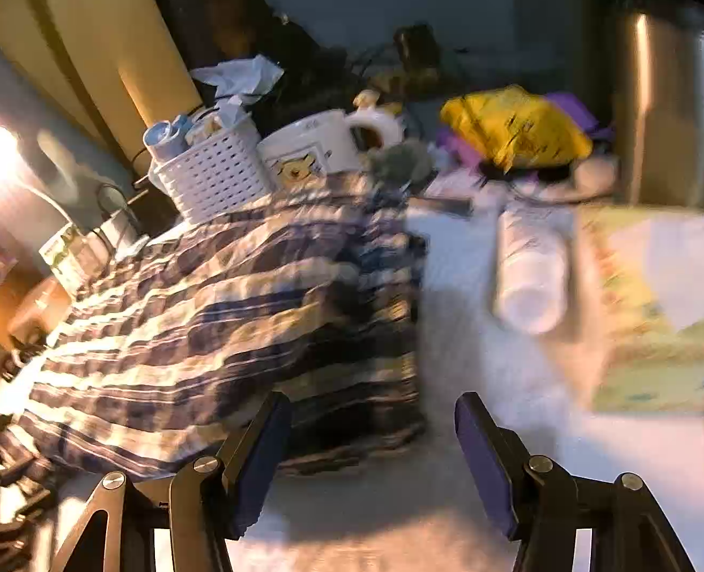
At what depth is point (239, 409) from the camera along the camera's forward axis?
0.121 metres

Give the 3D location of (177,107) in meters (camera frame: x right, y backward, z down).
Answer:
(-0.209, -0.311, -0.215)

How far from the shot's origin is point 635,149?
119 millimetres

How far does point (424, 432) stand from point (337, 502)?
0.165 ft

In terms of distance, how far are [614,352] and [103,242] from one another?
1.988 ft

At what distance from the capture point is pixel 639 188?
0.421 ft

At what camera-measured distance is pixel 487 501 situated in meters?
0.071

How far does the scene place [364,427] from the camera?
4.91 inches

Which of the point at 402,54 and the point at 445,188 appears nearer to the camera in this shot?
the point at 445,188

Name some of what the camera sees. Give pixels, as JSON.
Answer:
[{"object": "tissue box", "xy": [687, 313]}]

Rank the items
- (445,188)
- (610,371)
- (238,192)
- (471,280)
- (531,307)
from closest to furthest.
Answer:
(610,371)
(531,307)
(471,280)
(445,188)
(238,192)

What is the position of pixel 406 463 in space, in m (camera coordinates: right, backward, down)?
(0.022, -0.125, 0.075)

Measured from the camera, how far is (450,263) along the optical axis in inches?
8.07

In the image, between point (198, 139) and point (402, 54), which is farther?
point (402, 54)

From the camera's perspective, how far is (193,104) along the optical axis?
321 millimetres

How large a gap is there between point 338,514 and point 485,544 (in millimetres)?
64

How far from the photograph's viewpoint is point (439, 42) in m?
0.406

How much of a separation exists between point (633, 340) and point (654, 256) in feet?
0.118
